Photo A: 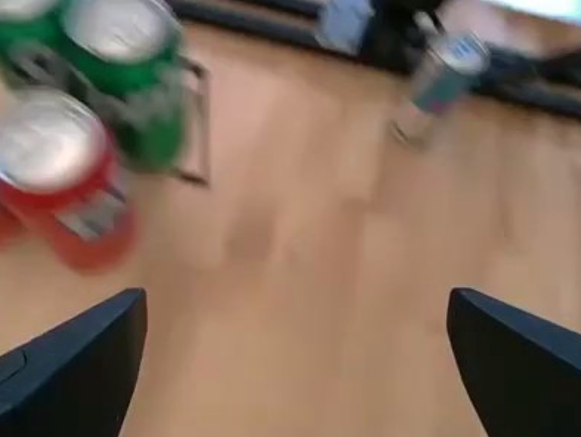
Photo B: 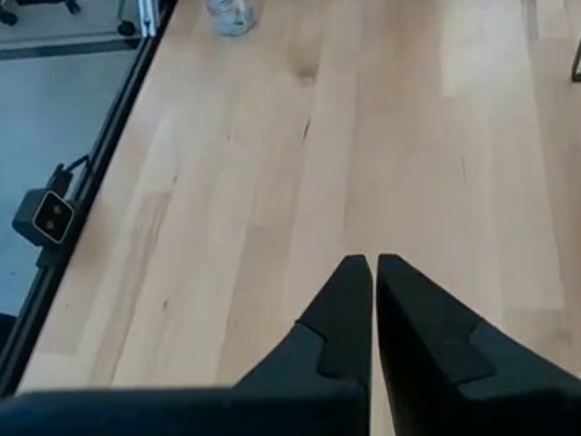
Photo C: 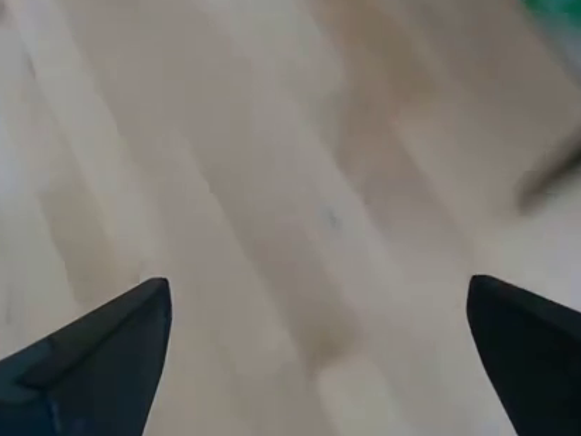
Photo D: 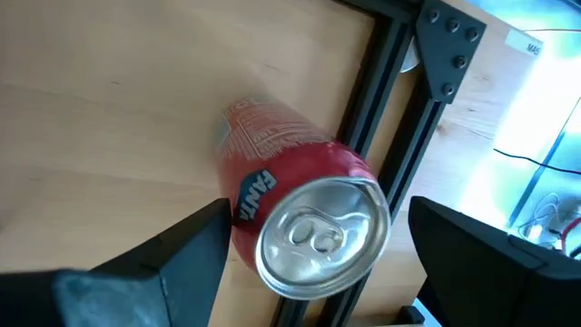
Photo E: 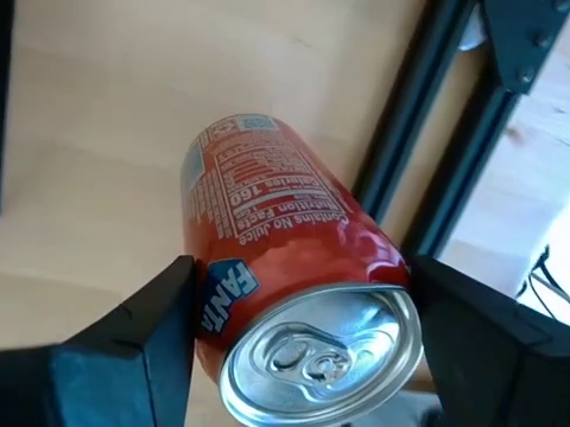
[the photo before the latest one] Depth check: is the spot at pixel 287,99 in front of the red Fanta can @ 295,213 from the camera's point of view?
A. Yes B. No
B. No
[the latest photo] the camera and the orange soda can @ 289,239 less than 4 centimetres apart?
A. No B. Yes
A. No
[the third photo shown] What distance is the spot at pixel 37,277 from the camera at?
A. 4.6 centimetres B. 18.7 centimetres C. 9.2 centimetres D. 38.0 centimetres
D. 38.0 centimetres
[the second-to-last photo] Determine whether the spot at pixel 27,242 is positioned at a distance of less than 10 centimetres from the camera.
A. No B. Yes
A. No
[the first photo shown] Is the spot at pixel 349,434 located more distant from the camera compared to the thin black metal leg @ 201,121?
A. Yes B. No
B. No
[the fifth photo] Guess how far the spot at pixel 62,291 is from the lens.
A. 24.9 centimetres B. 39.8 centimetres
A. 24.9 centimetres
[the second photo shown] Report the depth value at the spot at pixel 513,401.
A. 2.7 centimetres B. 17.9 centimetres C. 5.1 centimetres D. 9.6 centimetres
C. 5.1 centimetres
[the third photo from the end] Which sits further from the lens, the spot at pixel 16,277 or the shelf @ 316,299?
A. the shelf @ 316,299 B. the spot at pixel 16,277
B. the spot at pixel 16,277
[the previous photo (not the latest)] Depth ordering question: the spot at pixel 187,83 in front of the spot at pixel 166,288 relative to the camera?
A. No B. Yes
A. No
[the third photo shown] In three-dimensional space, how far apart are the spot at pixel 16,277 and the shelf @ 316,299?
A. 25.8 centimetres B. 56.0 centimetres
A. 25.8 centimetres
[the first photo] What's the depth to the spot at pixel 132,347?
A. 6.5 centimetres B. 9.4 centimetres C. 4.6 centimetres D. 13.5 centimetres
B. 9.4 centimetres
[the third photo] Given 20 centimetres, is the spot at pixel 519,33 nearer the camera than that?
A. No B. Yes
A. No
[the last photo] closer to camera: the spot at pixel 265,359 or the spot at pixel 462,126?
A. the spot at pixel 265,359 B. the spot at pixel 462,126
A. the spot at pixel 265,359
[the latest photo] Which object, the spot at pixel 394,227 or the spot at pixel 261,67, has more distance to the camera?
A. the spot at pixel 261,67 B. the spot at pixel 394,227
B. the spot at pixel 394,227
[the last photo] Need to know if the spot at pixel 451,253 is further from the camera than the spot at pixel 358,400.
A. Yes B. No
A. Yes
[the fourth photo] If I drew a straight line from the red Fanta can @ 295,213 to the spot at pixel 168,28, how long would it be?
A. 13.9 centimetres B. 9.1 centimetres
A. 13.9 centimetres
